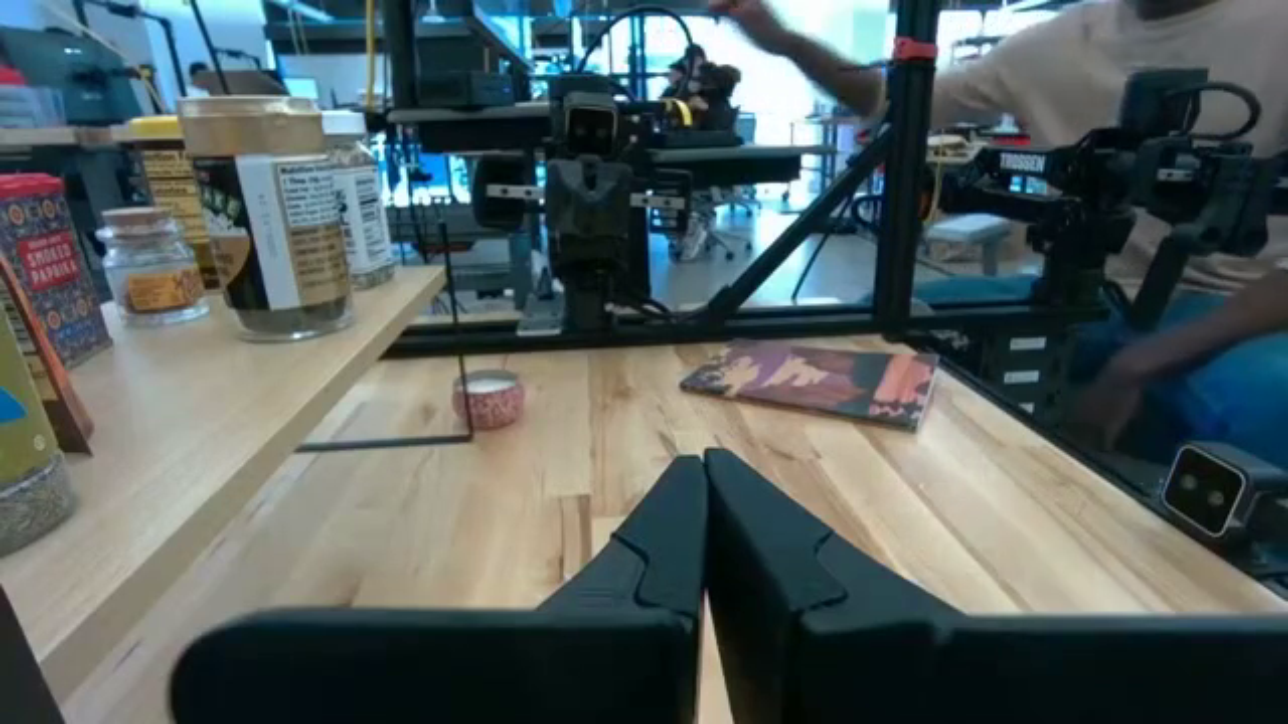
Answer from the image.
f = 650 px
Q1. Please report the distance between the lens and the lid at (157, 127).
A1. The lid at (157, 127) sits about 38.6cm away.

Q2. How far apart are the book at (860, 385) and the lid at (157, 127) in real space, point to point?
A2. About 58.5cm apart.

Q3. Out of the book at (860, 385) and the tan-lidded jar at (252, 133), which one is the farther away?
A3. the book

